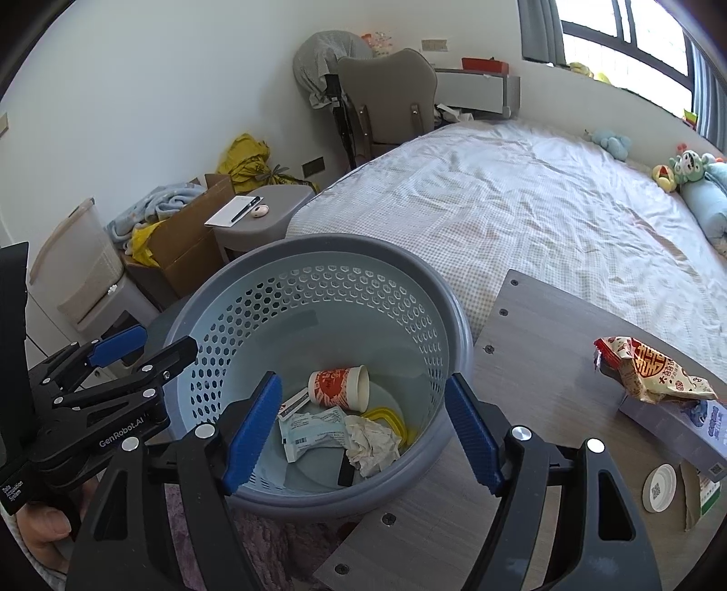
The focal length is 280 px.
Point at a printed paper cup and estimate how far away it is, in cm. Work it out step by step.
Position in the image: (339, 384)
Endpoints: (308, 388), (369, 388)
Apparent span = 369 - 308 = 61 px
True span: about 9.1 cm
Distance = focal length * true span / apparent span = 280 * 9.1 / 61 = 41.8 cm
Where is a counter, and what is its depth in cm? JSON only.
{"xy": [545, 364], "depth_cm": 18.4}
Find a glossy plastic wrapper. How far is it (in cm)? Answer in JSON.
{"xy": [309, 432], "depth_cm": 35.6}
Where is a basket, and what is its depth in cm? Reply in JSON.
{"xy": [457, 318], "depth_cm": 19.8}
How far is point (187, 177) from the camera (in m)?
0.961
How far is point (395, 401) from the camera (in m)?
0.418
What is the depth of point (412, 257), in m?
0.247
